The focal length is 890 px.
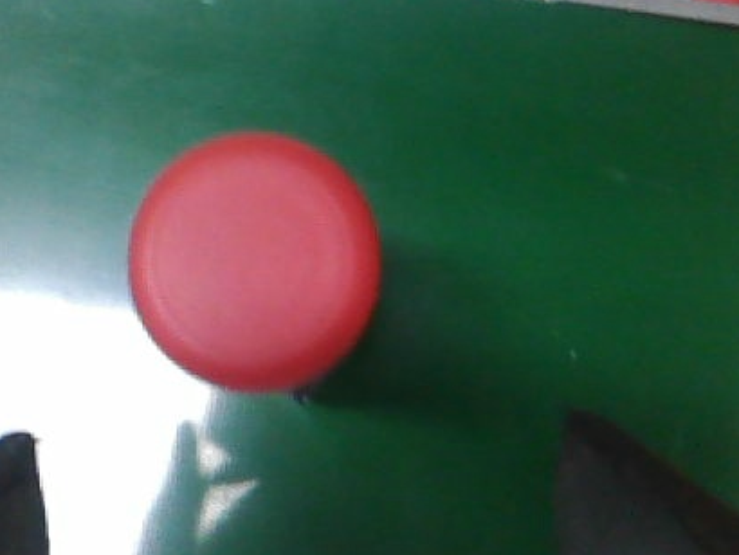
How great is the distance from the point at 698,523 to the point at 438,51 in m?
0.146

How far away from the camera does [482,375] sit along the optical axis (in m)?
0.204

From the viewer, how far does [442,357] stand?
0.668 feet

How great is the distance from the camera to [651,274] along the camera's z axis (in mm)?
209

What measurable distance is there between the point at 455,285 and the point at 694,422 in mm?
60

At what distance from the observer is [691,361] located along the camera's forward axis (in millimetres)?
207

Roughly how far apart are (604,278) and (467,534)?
0.065m

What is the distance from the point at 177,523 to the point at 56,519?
27mm

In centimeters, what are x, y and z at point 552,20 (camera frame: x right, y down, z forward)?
(4.3, -6.1, 21.5)

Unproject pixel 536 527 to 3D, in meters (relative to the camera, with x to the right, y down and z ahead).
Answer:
(0.036, 0.054, 0.200)

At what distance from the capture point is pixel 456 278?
20.6 centimetres

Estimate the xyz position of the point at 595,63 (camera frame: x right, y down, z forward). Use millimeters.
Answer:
(53, -50, 214)

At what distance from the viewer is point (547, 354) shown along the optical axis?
0.205 metres

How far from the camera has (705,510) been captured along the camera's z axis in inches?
3.63

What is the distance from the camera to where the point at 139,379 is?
0.199m

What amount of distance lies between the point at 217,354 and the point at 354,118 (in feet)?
0.349

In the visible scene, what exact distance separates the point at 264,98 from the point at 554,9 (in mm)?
72

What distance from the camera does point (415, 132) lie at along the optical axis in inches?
8.25
